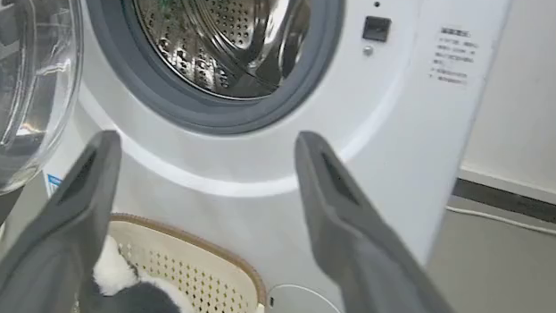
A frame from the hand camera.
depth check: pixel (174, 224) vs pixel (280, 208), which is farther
pixel (174, 224)
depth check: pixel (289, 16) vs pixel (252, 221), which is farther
pixel (289, 16)
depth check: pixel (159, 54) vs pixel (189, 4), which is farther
pixel (189, 4)
